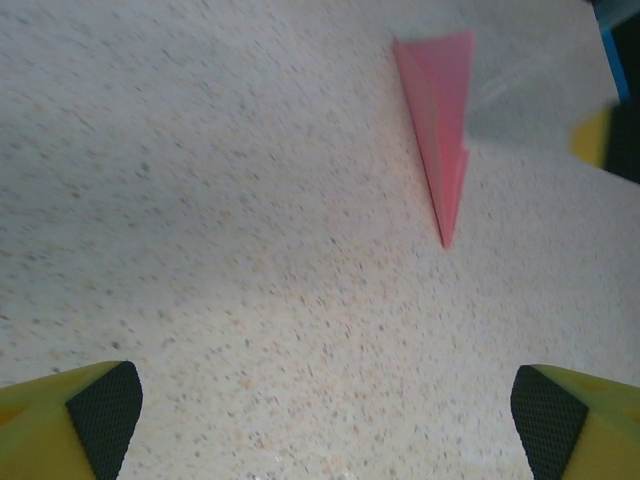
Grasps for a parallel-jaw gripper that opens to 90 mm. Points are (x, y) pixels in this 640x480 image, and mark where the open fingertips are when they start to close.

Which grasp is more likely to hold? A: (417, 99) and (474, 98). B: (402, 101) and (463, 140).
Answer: B

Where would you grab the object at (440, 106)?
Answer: [[397, 78], [465, 121]]

